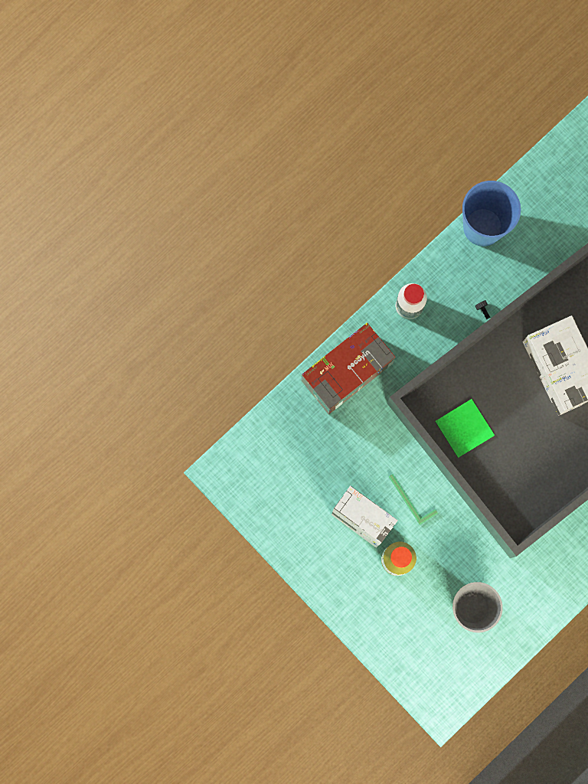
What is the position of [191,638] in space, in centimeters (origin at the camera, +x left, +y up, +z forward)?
(20.7, -49.9, 333.4)

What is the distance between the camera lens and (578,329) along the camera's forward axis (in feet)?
8.126

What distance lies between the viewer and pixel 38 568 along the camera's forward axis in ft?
11.003

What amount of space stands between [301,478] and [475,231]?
45.5 centimetres

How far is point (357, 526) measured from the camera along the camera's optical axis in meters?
2.366

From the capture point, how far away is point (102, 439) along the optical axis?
339.0cm

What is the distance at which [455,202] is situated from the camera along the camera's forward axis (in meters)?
3.458

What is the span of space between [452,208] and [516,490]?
1090 mm

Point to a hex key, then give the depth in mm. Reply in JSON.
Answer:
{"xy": [409, 504], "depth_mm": 2500}

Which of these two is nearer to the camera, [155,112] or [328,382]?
[328,382]

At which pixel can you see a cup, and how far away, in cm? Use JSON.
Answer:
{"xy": [477, 607], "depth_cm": 248.1}

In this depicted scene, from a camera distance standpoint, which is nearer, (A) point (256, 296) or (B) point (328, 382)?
(B) point (328, 382)

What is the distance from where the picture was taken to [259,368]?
3410 mm

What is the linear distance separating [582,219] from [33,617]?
4.731 feet

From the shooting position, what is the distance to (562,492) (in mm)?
2506

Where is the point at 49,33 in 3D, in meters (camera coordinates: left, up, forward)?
(0.521, 0.764, 3.509)

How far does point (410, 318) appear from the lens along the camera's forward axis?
8.314 ft

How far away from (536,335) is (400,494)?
1.035 feet
